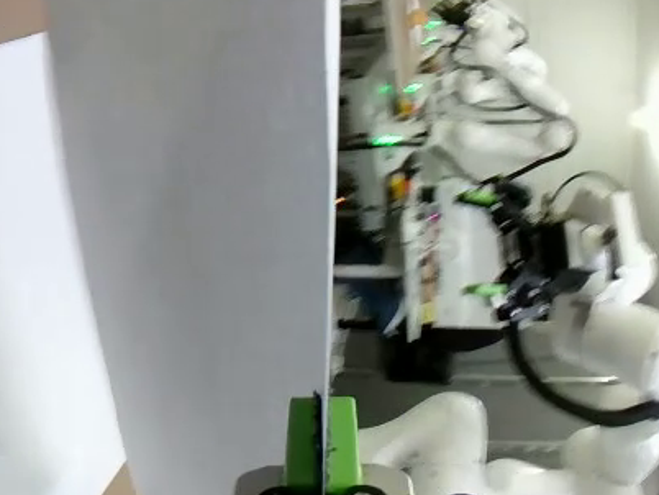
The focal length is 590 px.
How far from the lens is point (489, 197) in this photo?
1.880ft

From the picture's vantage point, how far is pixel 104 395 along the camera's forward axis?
38.0 cm

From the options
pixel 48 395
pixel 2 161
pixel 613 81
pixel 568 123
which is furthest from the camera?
pixel 613 81

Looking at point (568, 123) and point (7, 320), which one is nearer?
point (7, 320)

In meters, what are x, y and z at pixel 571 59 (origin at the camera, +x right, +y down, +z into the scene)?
(2.040, -1.556, 4.512)

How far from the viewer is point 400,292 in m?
2.70

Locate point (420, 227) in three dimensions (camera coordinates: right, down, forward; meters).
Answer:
(0.384, -0.086, 2.471)

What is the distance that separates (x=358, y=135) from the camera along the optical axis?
6.816 feet

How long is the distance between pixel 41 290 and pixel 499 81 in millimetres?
2114

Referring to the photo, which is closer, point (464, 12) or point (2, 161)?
point (2, 161)

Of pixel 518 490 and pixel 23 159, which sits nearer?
pixel 23 159

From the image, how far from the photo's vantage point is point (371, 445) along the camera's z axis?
0.84 m

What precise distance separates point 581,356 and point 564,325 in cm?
4.6

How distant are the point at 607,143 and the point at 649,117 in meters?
0.58

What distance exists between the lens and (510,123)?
2094 mm

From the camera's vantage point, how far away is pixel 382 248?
2.62 metres

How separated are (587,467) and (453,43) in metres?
1.59

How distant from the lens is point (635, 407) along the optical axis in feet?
2.15

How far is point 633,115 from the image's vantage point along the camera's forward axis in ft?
14.90

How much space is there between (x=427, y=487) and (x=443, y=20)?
1.76 meters

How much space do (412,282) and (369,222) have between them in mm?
317

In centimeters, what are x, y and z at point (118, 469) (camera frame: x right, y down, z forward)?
(-15.2, 16.3, 39.1)

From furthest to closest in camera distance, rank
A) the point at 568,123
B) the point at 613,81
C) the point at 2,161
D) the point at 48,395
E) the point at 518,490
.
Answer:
the point at 613,81, the point at 568,123, the point at 518,490, the point at 48,395, the point at 2,161
